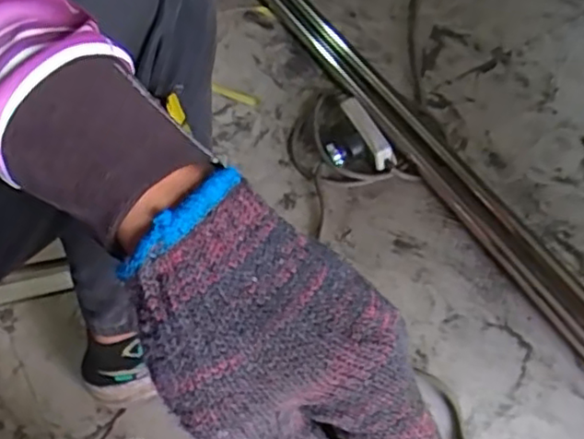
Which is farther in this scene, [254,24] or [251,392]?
[254,24]

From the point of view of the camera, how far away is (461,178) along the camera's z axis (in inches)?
32.89

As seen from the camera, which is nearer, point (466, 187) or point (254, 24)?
point (466, 187)

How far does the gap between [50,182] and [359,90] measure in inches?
28.72

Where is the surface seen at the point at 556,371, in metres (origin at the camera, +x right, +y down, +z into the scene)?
(0.286, 0.164, 0.686)

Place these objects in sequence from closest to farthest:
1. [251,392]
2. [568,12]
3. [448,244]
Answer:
[251,392] → [448,244] → [568,12]

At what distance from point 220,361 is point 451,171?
679 mm

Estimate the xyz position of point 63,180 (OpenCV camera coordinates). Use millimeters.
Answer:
(-80, -14, 229)

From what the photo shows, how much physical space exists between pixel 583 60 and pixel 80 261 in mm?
761

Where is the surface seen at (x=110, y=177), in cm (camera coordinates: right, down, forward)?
(-6.1, -1.4, 22.0)

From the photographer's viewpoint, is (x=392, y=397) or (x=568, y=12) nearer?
(x=392, y=397)

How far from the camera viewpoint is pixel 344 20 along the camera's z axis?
1.008 m

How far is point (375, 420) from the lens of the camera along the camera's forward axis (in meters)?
0.215

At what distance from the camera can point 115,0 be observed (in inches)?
13.34

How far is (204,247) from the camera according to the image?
21.7 cm

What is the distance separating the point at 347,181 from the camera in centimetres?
84.0

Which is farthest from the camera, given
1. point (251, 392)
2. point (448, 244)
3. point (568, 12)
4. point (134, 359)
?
point (568, 12)

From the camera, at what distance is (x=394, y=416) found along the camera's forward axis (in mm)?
214

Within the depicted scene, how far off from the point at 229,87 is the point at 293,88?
0.097 metres

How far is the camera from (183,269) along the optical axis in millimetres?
214

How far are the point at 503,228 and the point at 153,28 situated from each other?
566 millimetres

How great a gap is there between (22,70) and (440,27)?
876 mm

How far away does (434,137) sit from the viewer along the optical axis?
2.814 feet
